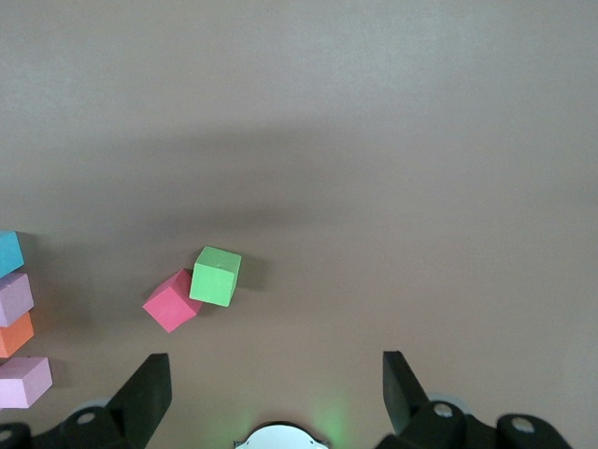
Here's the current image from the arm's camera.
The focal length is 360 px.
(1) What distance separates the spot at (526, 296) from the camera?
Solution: roughly 58.2cm
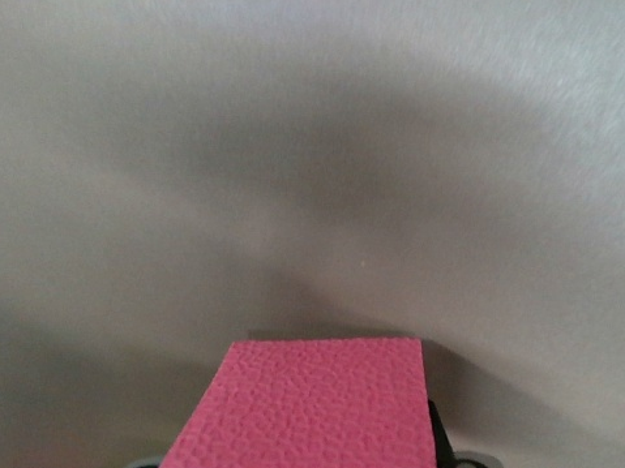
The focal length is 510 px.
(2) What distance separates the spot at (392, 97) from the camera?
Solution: roughly 14.1cm
